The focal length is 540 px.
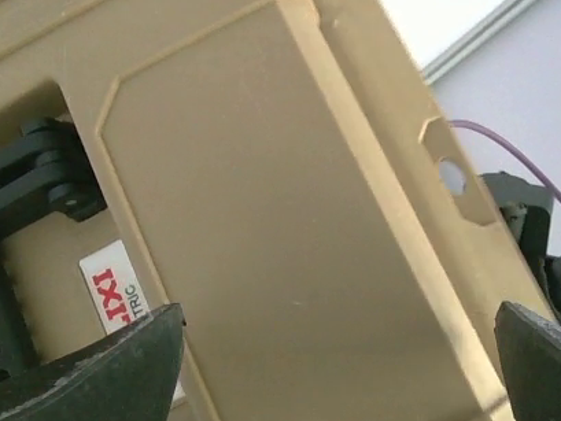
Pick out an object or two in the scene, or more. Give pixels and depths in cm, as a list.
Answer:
- lid (299, 272): 17.5 cm

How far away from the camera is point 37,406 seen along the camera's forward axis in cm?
8.3

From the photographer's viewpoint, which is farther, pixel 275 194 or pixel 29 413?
pixel 275 194

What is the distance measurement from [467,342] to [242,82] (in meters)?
0.115

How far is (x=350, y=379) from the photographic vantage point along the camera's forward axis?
0.539 ft

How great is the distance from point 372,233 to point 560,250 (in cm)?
83.8

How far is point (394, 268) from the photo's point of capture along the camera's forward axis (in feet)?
0.544

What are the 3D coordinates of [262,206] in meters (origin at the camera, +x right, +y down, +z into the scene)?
(-0.006, -0.001, 0.182)

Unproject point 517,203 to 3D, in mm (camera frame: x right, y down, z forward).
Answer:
(180, -6, 391)

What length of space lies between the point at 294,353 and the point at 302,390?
1.2cm

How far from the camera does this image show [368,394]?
0.162 metres

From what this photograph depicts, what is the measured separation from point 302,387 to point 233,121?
0.303 feet

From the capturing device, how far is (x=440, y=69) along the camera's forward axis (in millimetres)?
1013

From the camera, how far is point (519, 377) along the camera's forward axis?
117mm

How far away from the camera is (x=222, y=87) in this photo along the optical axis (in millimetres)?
193

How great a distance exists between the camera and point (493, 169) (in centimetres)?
96.0

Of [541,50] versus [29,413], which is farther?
[541,50]

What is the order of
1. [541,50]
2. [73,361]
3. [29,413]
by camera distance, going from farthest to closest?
[541,50] > [73,361] > [29,413]
